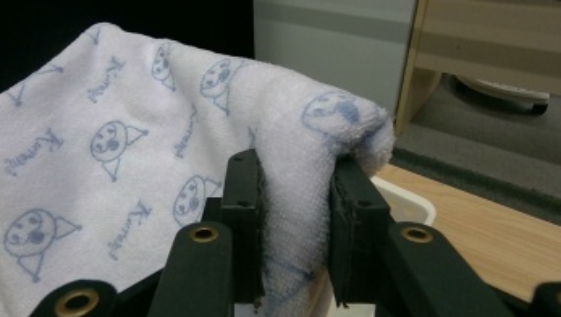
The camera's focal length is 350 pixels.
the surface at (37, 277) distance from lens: 13 centimetres
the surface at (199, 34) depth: 114 centimetres
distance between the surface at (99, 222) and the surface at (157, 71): 8 centimetres
